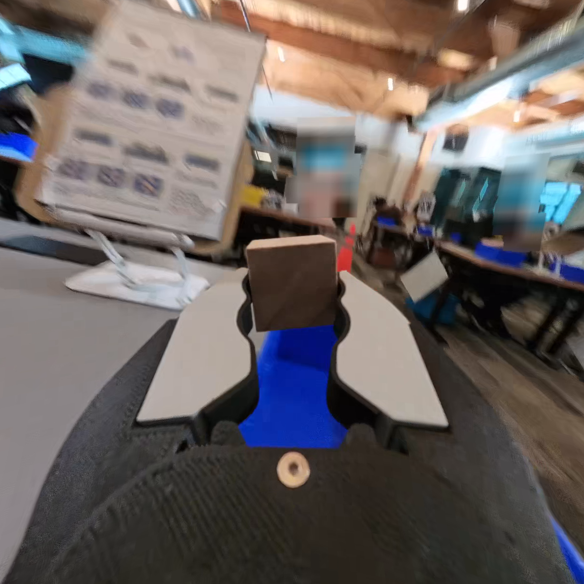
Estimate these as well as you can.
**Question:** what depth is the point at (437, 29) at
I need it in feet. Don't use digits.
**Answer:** eleven feet

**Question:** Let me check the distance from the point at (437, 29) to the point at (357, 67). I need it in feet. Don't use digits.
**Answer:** five feet

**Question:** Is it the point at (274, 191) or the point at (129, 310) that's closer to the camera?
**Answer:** the point at (129, 310)

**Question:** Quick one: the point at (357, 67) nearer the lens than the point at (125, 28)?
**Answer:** no

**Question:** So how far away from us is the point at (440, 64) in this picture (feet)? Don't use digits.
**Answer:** fourteen feet

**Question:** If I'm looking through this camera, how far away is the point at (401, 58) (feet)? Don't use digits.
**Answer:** fifteen feet

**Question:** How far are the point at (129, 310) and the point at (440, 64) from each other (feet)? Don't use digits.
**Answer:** twenty feet

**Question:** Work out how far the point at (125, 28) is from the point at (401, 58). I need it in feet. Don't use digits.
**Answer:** nineteen feet

